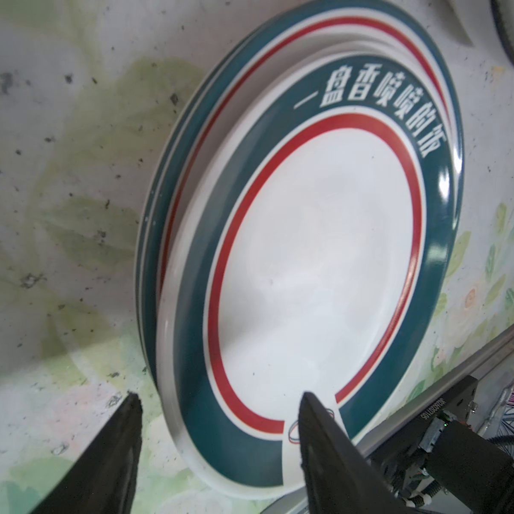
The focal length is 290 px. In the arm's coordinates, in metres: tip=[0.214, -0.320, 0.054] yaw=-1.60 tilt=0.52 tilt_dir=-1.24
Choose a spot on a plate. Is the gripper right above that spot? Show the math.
Plate: at (316, 231)
Going straight down, the gripper lands at: (209, 389)
Gap right in the image ≈ 0.063 m
Gap up in the image ≈ 0.045 m
Image right, in the arm's axes = (cos(yaw), sin(yaw)) = (cos(-1.60), sin(-1.60)) = (-0.029, -1.000)
Image up, in the arm's axes = (-sin(yaw), cos(yaw)) = (1.000, -0.029)
Move = gap right × image right + gap up × image up = 0.063 × (-0.029, -1.000) + 0.045 × (1.000, -0.029) = (0.043, -0.064) m
Goal = tip + move = (0.214, -0.320) + (0.043, -0.064) = (0.257, -0.384) m
Distance to move = √(0.043² + (-0.064)²) = 0.077 m
Lined up (within 0.02 m)? 0.077 ≥ 0.02, so no
